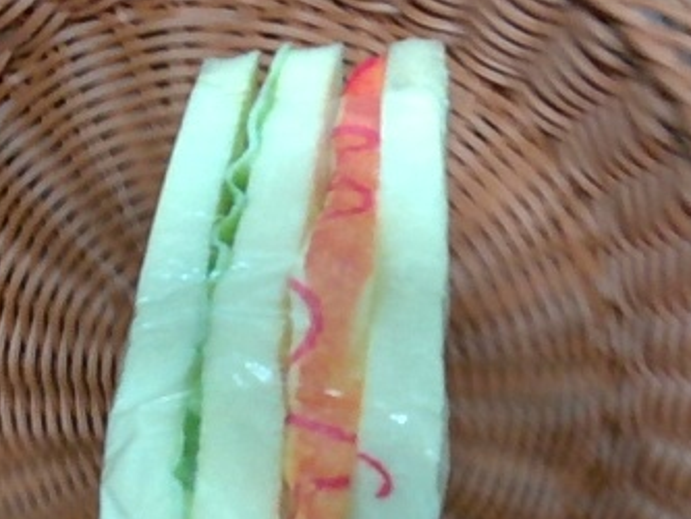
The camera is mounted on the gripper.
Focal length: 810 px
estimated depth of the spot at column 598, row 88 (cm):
19.8
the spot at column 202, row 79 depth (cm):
15.6
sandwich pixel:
column 289, row 416
